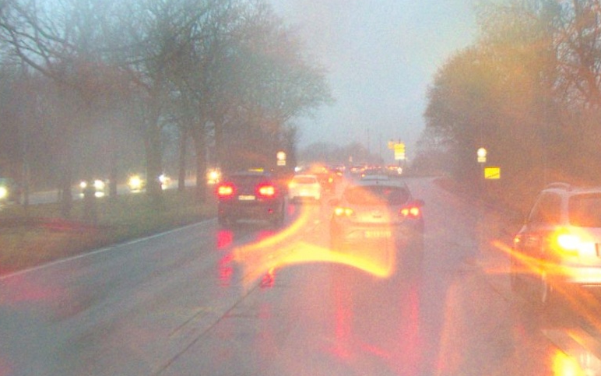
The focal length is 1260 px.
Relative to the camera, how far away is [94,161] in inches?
857

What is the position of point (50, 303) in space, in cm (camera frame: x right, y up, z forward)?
(-417, -185, 2164)

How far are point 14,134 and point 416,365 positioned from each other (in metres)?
7.76

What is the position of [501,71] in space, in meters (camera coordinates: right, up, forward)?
(3.47, 1.92, 21.50)

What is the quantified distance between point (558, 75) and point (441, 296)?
4154 mm

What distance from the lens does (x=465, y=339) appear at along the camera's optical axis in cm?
2145

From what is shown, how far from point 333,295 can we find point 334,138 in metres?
2.67

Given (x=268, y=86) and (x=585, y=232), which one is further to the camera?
(x=268, y=86)

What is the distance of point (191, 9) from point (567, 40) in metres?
6.44

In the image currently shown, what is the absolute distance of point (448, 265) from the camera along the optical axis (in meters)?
21.6

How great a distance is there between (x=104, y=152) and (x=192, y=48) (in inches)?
88.5

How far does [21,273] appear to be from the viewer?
21439 mm

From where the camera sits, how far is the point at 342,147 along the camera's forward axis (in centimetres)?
2165

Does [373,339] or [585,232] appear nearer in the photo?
[585,232]

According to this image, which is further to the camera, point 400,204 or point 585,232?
point 400,204

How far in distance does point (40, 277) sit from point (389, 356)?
241 inches

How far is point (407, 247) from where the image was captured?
22.6m

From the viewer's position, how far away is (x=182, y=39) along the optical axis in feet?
71.2

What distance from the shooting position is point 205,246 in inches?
861

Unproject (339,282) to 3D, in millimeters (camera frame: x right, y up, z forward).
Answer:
(692, -1559, 21887)

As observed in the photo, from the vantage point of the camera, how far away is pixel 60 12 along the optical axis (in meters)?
21.6
